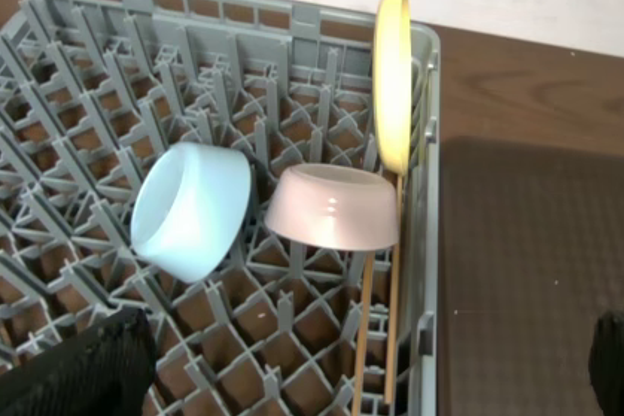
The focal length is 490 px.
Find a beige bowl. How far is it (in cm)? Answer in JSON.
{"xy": [331, 210], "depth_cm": 37.6}
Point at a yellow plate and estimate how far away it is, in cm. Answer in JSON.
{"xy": [390, 36], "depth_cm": 39.4}
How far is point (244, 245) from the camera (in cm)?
45.4
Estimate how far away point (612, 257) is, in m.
0.514
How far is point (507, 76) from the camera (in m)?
0.649
